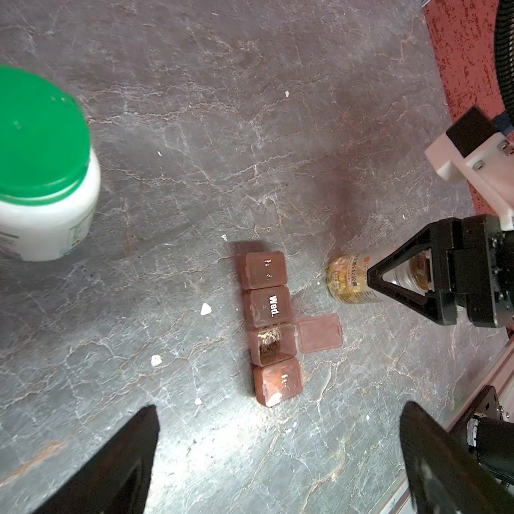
1. gripper-frame offset to the white bottle at (15, 159) (inches)?
left: 3.3 in; up: 2.8 in; forward: 1.4 in
2. am i left of the lid at (9, 129)
Yes or no?
no
3. how far in front of the tool tip is the lid at (9, 129), along the approach
Report lengths in inches.
1.5 in
4. Distance of the brown pill box at (266, 302) from the gripper fingertips (inches)?
5.7 in
5. In the gripper's own coordinates, how far up or down is the lid at (9, 129) from its approach axis (inches)?
up: 3.1 in
